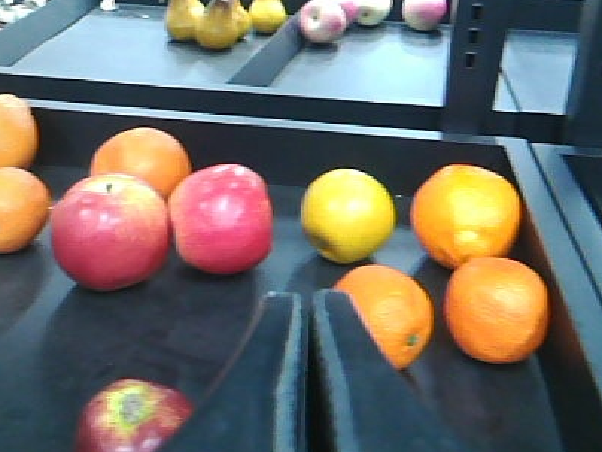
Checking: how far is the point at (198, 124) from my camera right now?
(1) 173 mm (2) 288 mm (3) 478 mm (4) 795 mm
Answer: 4
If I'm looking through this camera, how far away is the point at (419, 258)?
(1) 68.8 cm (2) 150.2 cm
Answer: 1
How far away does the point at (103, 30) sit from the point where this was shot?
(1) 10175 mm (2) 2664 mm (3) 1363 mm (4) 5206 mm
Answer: 3
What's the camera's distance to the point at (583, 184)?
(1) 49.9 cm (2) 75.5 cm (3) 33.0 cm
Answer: 2
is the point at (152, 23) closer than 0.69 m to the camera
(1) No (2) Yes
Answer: 1
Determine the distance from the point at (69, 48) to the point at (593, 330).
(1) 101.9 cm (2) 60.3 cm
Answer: 1
